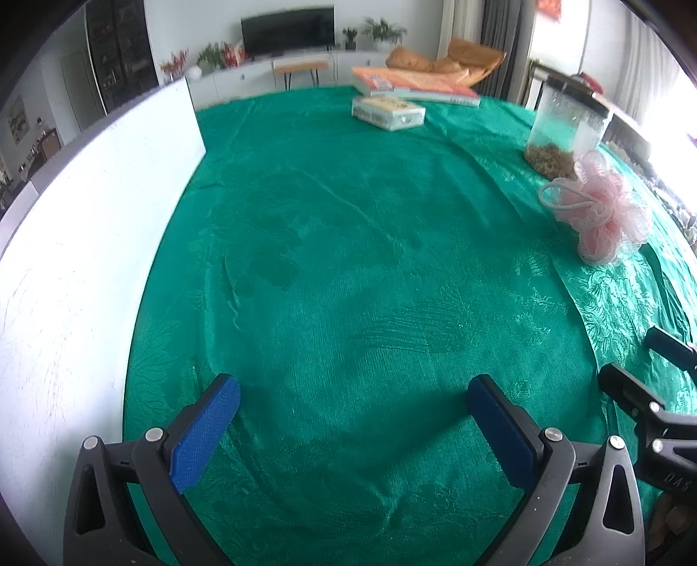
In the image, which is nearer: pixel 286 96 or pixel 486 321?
pixel 486 321

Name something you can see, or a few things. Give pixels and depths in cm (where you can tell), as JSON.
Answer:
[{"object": "pink mesh bath pouf", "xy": [603, 209]}, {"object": "green tablecloth", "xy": [349, 270], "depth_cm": 14.4}, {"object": "small wrapped packet", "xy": [388, 112], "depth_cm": 23.4}, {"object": "clear plastic jar", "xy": [566, 126]}, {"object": "white board", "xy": [87, 244]}]

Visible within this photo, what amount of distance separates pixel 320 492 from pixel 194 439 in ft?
0.173

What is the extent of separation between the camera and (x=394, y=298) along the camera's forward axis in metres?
0.136

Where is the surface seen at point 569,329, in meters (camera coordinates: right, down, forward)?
(0.132, 0.018, 0.123)

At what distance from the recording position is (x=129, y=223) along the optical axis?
0.123 metres

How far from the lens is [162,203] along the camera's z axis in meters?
0.164

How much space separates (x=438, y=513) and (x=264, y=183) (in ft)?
0.779

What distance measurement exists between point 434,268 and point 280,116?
0.971 feet

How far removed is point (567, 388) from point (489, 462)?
0.205 ft

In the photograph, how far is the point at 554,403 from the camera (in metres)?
0.101

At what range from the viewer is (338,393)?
109 millimetres

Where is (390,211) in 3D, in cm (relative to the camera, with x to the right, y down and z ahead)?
(2.5, -5.9, 17.2)

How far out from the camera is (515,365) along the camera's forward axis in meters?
0.114

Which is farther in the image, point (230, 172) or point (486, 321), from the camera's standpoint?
point (230, 172)

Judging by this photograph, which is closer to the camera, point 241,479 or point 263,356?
point 241,479

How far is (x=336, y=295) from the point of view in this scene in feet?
0.445

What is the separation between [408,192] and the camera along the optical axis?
0.184 m
